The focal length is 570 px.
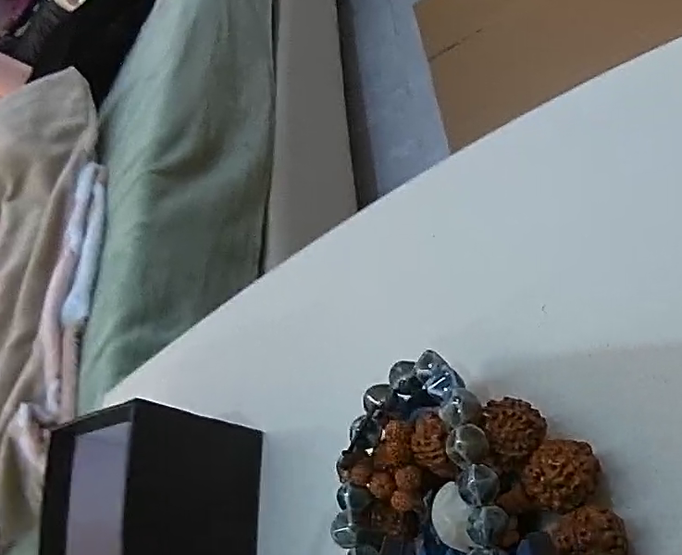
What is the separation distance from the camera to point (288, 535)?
0.194 meters

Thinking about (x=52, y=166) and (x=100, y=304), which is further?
(x=52, y=166)

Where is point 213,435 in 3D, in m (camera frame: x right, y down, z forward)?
(-0.049, 0.057, 0.206)

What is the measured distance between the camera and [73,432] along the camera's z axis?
0.820ft

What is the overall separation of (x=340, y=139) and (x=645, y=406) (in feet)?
2.602

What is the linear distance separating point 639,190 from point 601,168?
1.6cm

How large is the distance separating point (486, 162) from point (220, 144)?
1.632 ft

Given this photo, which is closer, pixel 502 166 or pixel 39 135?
pixel 502 166

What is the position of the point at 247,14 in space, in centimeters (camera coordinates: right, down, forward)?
(-16.1, -41.8, 82.9)

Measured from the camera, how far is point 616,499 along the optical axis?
0.390ft

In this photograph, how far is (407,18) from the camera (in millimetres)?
1166

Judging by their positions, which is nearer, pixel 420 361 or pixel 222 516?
pixel 420 361

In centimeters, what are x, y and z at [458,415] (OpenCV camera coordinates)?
(2.8, 3.3, 13.1)

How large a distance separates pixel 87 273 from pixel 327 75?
0.611 meters

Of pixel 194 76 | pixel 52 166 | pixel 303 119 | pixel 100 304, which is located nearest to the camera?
pixel 100 304

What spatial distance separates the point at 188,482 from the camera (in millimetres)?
192

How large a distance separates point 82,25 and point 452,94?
0.734 m

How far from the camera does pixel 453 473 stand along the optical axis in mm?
133

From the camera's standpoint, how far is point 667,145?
147 millimetres

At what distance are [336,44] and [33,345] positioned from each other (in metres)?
0.829

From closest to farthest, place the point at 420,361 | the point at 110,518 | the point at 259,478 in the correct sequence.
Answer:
the point at 420,361
the point at 259,478
the point at 110,518

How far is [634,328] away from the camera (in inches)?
5.27

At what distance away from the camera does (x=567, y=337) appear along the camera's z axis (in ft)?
0.482
